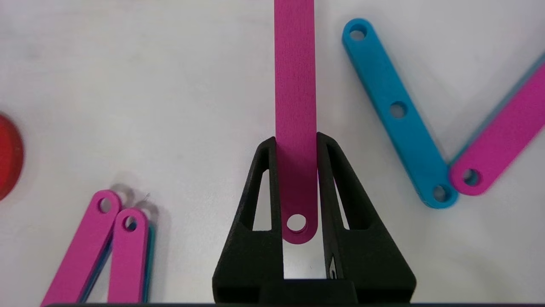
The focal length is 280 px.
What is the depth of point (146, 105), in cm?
18.0
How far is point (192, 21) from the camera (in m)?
0.181
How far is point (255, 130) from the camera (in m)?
0.171
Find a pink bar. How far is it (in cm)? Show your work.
Position in the image: (93, 233)
Opposite edges: (69, 245), (99, 259)
Apparent size = √((99 − 69)² + (259 − 245)²) = 33 px
Real size ≈ 2.1 cm
Distance from the camera = focal length × real size ÷ apparent size = 280 × 2.1 ÷ 33 = 17.8 cm
